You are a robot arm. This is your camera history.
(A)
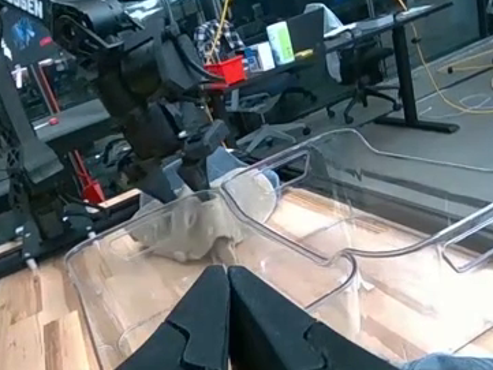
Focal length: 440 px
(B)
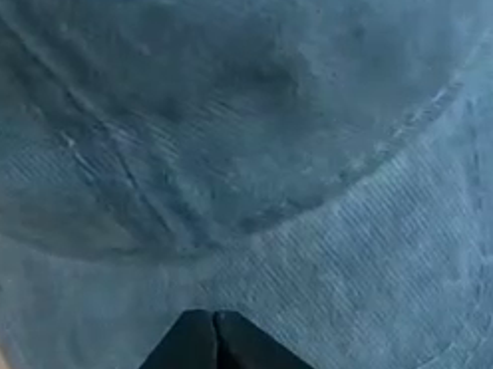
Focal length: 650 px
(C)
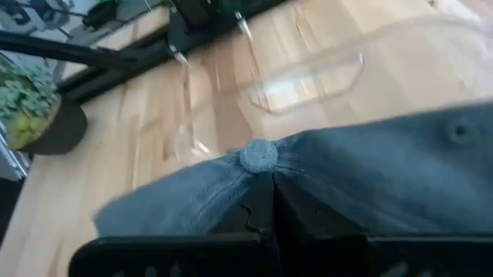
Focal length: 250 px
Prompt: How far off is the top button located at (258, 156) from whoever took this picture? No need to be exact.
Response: 0.1 meters.

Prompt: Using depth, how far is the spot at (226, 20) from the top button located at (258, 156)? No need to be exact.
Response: 0.3 meters.

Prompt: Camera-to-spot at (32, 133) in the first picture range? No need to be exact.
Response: 0.7 meters.

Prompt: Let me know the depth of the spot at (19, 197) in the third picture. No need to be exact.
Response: 0.4 meters.

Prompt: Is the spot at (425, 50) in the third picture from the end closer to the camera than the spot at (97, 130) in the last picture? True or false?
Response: False.

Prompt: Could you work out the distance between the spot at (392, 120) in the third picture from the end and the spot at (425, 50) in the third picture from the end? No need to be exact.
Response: 1.4 meters.

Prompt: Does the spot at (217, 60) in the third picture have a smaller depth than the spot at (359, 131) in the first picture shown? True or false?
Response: True.

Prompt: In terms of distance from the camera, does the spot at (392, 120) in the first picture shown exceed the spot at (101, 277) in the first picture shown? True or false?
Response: True.

